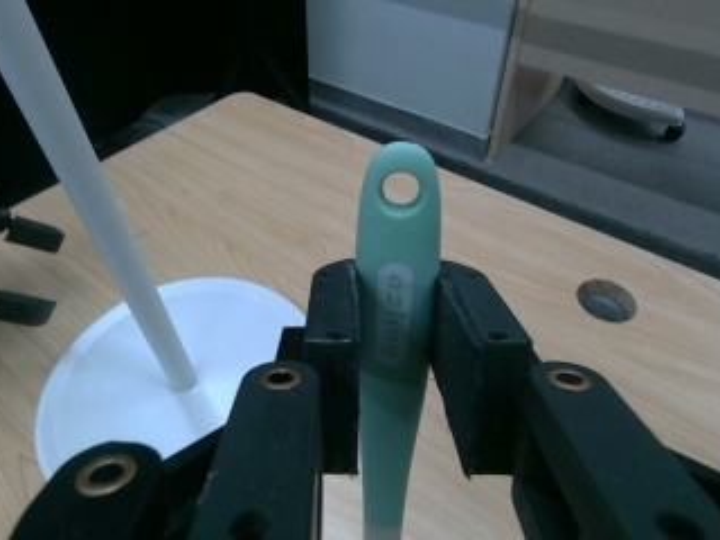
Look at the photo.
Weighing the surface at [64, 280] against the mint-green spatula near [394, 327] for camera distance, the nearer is the mint-green spatula near [394, 327].
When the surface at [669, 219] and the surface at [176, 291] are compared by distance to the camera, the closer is the surface at [176, 291].
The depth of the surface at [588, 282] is 44.2 cm.
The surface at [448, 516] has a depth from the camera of 30.4 cm.
